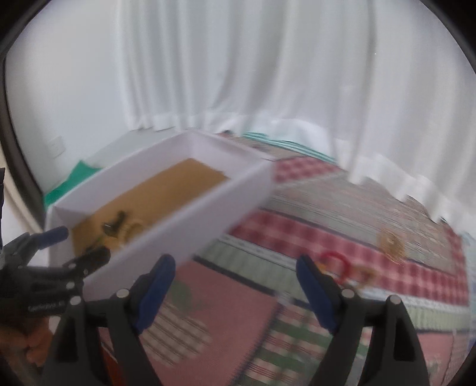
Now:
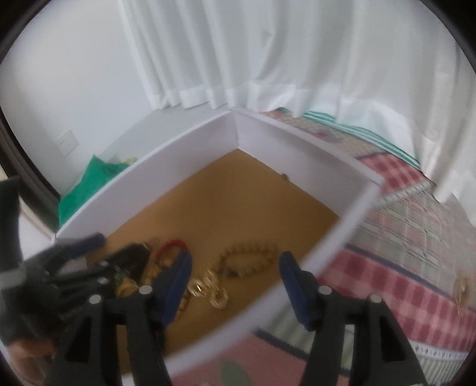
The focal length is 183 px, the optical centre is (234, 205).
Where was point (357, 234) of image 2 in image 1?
[270, 202]
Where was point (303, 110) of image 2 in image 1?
[243, 131]
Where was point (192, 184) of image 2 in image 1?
[158, 178]
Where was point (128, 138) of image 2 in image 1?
[107, 151]
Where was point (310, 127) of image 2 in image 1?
[247, 143]
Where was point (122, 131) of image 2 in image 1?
[102, 146]
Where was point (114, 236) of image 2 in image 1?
[98, 213]
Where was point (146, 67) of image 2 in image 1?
[128, 92]
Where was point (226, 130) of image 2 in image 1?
[184, 143]
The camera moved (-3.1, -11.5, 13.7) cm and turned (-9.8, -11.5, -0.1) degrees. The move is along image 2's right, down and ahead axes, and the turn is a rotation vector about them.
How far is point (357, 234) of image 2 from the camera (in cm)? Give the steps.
Match in image 1: (270, 202)
Lens distortion: too large to triangulate
Estimated depth ≈ 22.7 cm
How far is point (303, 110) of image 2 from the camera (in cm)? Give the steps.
Match in image 1: (243, 131)
Lens distortion: too large to triangulate
Estimated depth ≈ 42.6 cm
